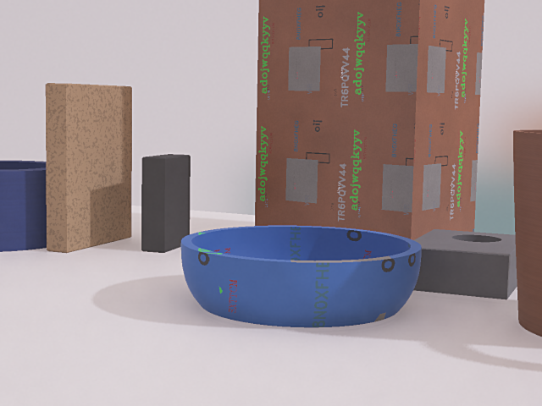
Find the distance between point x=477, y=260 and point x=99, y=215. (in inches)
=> Roughly 10 inches
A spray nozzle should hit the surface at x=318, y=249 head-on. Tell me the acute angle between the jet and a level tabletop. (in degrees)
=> Roughly 8°
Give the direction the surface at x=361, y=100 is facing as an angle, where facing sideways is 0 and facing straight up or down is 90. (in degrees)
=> Roughly 0°
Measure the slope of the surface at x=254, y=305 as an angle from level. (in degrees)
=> Roughly 67°
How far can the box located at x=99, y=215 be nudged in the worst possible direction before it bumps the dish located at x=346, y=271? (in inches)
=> Roughly 5 inches
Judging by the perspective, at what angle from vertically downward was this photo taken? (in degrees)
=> Roughly 84°
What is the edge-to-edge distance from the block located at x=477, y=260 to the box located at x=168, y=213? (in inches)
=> Roughly 6 inches
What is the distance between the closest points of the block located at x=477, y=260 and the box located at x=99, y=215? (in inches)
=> Roughly 8 inches
